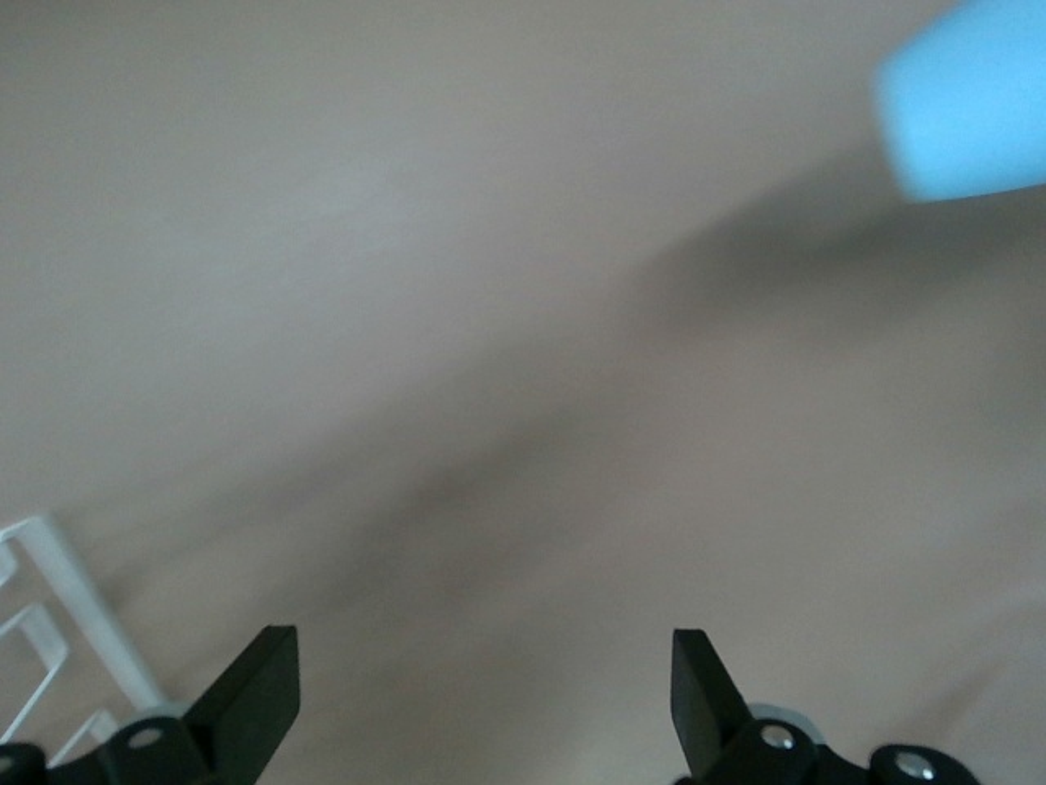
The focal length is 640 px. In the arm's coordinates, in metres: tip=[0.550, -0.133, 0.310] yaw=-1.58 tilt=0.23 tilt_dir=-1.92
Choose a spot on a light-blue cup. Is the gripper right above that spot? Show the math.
Light-blue cup: pixel (960, 94)
Going straight down, the gripper lands at: (421, 420)
Offset right in the image: about 0.201 m
Offset up in the image: about 0.163 m
Image right, in the arm's axes = (cos(yaw), sin(yaw)) = (cos(-1.58), sin(-1.58)) = (-0.009, -1.000)
Image up, in the arm's axes = (-sin(yaw), cos(yaw)) = (1.000, -0.009)
Move = offset right * image right + offset up * image up = 0.201 * (-0.009, -1.000) + 0.163 * (1.000, -0.009) = (0.161, -0.202) m
New position = tip + move = (0.550, -0.133) + (0.161, -0.202) = (0.711, -0.335) m
Length of the move = sqrt(0.161^2 + (-0.202)^2) = 0.258 m
Lined up (within 0.02 m)? 0.258 >= 0.02, so no
